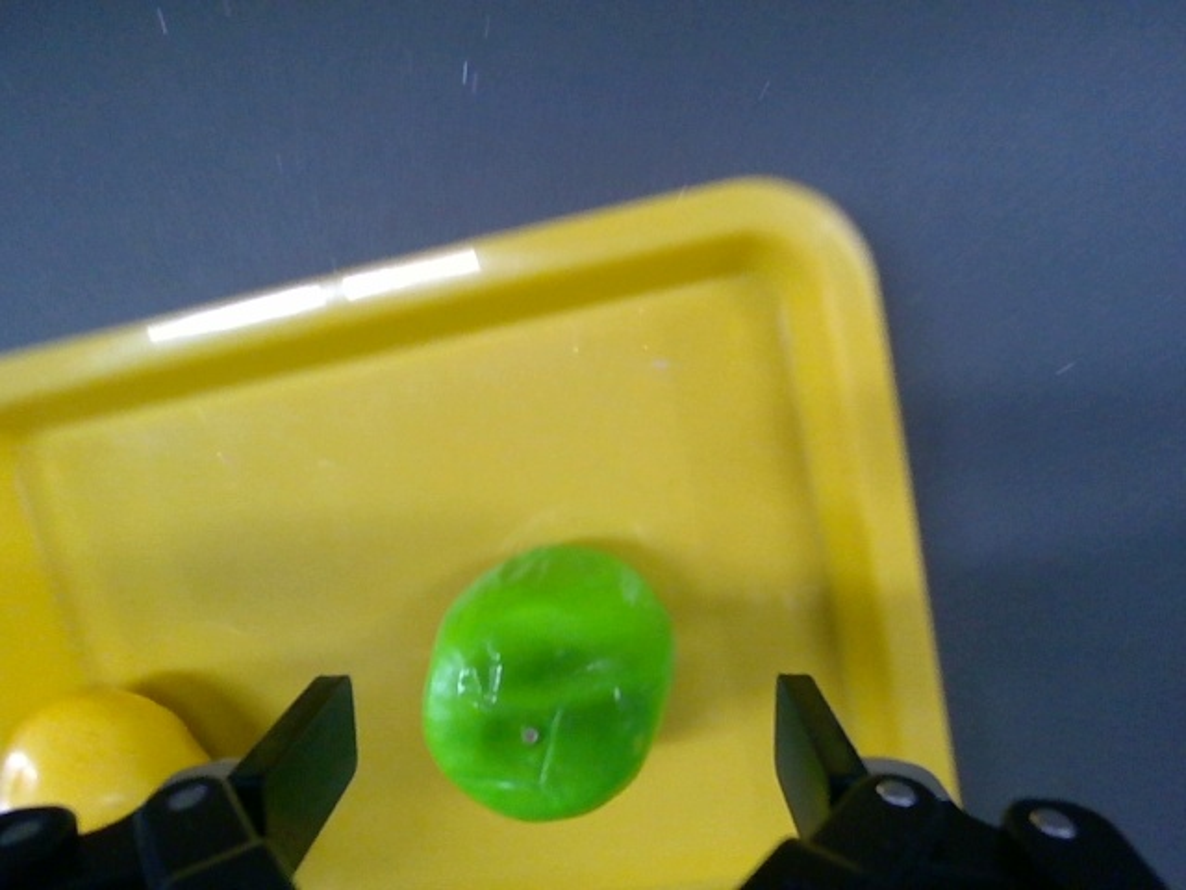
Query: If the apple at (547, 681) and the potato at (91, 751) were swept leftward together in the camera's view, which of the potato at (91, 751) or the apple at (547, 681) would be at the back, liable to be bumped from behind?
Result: The apple.
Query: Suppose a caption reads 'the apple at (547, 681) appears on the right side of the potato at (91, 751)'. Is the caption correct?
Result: Yes.
